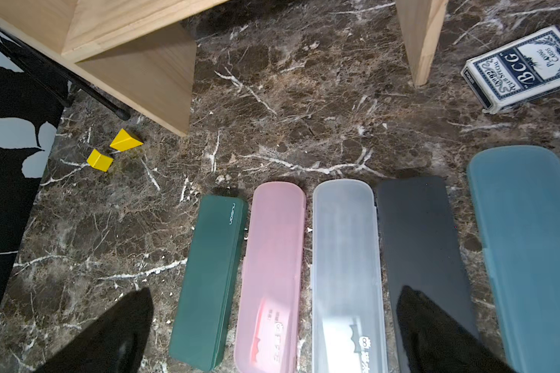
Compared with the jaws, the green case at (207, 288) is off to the left.
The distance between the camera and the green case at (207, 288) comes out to 34.0cm.
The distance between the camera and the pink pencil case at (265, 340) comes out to 29.9cm.
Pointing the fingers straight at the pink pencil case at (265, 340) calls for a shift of 0.8cm left and 22.7cm down.
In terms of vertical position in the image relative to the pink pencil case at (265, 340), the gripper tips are further up.
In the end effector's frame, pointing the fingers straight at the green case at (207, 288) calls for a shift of 8.6cm left and 21.1cm down.
